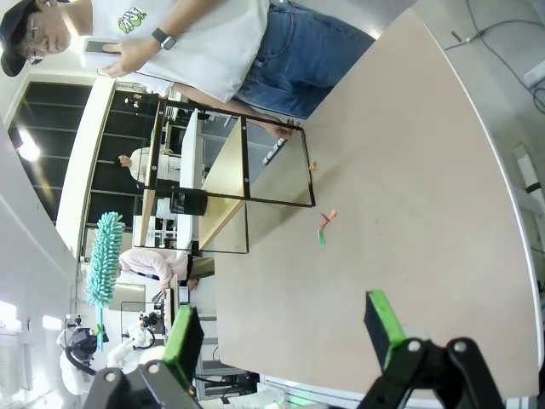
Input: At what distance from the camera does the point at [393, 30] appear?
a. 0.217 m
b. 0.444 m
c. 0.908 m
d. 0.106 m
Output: b. 0.444 m
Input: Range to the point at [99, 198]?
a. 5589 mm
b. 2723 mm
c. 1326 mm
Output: a. 5589 mm
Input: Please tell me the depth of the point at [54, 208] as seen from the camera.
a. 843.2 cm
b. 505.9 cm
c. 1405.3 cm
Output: b. 505.9 cm
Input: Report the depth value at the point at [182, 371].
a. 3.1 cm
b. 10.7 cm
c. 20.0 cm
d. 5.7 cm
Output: b. 10.7 cm
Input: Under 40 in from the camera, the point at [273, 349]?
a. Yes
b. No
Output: a. Yes
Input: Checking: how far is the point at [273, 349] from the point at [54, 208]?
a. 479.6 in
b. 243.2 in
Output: b. 243.2 in
